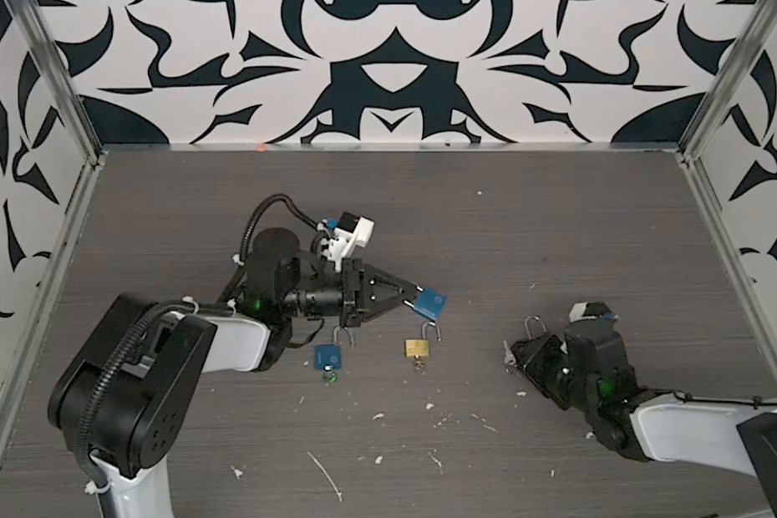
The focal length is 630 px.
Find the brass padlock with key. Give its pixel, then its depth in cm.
(417, 352), 96.5 cm
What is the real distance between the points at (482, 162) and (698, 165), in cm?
44.3
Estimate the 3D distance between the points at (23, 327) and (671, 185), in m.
1.201
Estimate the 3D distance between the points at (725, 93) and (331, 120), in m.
0.732
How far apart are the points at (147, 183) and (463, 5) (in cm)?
68.2
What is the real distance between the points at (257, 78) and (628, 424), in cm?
83.9
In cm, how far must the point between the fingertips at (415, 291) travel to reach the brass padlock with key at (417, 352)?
16.4
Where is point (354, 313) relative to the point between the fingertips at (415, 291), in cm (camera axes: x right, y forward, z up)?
-8.1, -2.3, -2.6
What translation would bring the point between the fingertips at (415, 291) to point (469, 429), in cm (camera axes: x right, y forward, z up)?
8.1, 5.5, -20.2
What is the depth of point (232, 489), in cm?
85.0
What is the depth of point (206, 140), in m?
1.281
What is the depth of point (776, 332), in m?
1.050
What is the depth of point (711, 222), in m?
1.189
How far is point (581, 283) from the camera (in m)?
1.025
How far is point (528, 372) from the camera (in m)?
0.842
